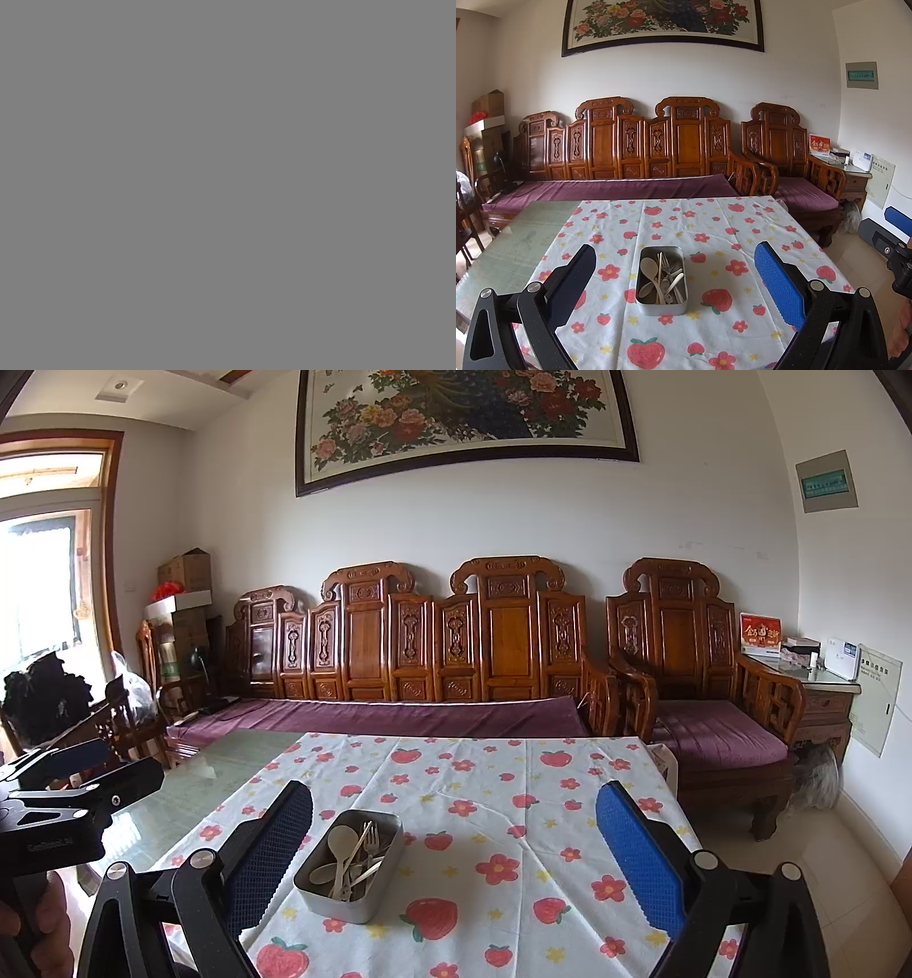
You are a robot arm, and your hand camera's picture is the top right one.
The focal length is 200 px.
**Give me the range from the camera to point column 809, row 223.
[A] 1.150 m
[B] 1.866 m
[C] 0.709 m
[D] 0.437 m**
[A]

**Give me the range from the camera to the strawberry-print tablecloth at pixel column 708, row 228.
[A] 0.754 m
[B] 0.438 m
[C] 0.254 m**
[A]

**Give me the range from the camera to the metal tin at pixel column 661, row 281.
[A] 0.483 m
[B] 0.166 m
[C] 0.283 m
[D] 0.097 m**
[A]

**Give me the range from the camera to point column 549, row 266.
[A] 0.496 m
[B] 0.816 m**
[A]

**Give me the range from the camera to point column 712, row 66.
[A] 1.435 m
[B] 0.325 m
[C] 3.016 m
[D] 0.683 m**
[A]

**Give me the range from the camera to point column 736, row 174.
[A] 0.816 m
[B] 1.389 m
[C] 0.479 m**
[B]

